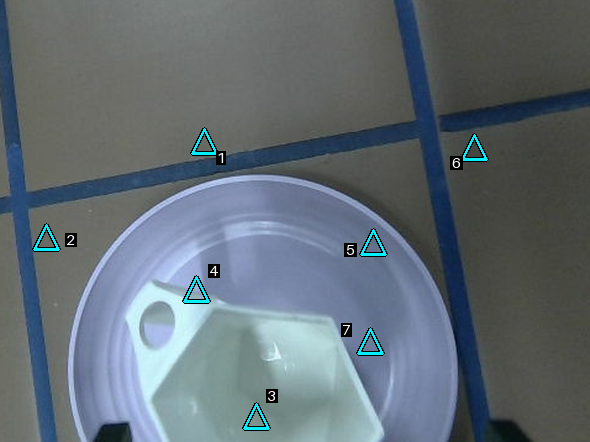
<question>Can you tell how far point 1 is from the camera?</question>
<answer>12.8 inches.</answer>
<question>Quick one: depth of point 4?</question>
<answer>Its depth is about 12.5 inches.</answer>
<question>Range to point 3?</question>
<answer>Estimated at 12.0 inches.</answer>
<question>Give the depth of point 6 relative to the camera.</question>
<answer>Estimated at 12.3 inches.</answer>
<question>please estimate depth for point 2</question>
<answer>Roughly 13.0 inches from the viewpoint.</answer>
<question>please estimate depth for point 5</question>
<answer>Estimated at 11.8 inches.</answer>
